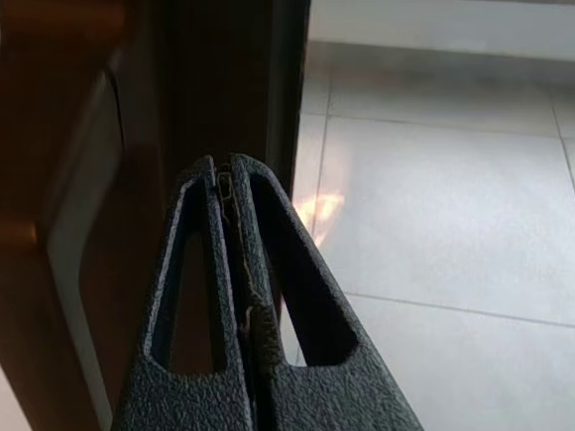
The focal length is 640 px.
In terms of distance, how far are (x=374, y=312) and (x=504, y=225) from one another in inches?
17.85

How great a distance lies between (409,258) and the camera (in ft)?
5.271

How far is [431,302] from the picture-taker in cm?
152.7

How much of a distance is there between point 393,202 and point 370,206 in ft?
0.207

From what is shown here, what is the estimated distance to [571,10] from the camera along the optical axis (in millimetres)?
1997

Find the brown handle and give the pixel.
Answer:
(30, 135)

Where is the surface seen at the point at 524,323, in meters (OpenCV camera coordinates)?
(0.507, 0.236, 1.512)

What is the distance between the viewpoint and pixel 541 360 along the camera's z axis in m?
1.453

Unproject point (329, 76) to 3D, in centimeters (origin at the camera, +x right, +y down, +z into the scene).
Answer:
(12.4, -44.1, 206.8)

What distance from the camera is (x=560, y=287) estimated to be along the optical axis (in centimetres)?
159.1

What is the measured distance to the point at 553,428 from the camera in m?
1.349

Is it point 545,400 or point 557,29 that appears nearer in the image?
point 545,400

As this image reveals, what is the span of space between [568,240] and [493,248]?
19.2cm

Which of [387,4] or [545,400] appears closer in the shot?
[545,400]

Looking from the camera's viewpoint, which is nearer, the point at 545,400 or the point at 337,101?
the point at 545,400

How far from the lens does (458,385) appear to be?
139.0 cm

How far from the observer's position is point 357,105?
6.512ft

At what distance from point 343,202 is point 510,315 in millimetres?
468
